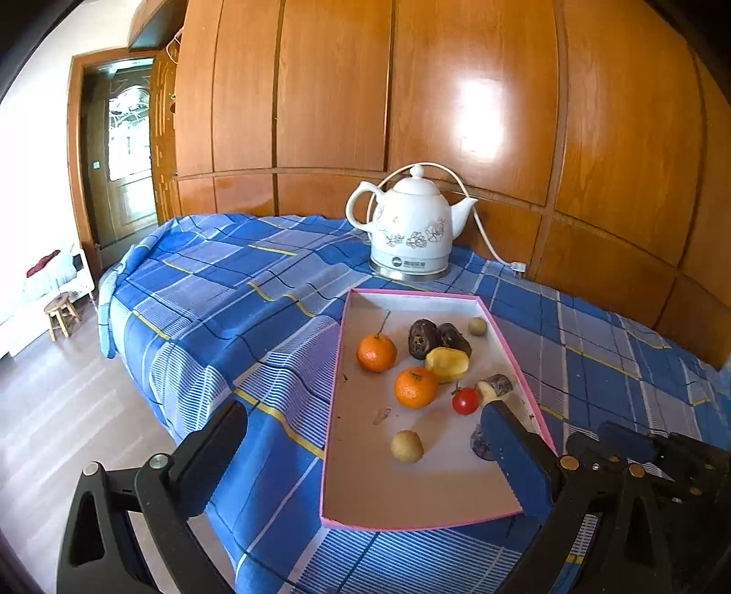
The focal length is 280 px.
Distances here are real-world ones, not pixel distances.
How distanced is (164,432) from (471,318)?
100.2cm

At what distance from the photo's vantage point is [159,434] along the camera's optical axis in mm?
727

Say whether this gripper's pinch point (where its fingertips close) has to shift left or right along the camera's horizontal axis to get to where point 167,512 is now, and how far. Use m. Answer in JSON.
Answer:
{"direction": "left", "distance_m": 0.047}

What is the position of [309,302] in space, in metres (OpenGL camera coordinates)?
(-0.078, 0.024, -0.402)

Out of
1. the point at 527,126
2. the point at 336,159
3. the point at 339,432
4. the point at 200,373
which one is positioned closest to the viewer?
the point at 339,432

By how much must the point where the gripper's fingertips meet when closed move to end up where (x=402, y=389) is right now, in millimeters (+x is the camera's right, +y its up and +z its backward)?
(34, -28, -110)

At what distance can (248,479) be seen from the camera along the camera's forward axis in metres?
0.18

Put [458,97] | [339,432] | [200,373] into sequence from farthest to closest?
[458,97] → [200,373] → [339,432]

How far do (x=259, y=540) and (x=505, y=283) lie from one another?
55.0cm

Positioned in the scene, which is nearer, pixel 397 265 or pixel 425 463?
pixel 425 463

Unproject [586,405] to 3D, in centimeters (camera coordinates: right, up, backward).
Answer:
(27.7, -10.7, -25.5)

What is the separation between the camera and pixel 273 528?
15.9 cm

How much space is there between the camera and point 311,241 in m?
0.63

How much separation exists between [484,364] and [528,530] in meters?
0.20

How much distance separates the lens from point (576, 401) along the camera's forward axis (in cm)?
26.0

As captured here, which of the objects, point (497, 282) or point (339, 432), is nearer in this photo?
point (339, 432)

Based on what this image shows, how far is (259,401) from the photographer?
0.26 metres

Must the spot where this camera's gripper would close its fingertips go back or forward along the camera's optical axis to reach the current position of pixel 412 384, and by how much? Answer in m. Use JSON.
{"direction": "forward", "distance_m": 0.108}

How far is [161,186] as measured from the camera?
1824 mm

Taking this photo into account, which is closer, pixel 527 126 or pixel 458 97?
pixel 527 126

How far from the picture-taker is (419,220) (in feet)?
1.41

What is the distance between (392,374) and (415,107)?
1.893ft

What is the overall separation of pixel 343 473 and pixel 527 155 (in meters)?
0.62

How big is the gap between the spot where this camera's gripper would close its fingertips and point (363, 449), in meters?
0.11

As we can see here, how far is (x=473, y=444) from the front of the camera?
21.3 centimetres

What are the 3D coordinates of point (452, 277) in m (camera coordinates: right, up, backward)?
(0.166, 0.078, -0.508)

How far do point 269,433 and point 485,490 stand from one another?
0.611ft
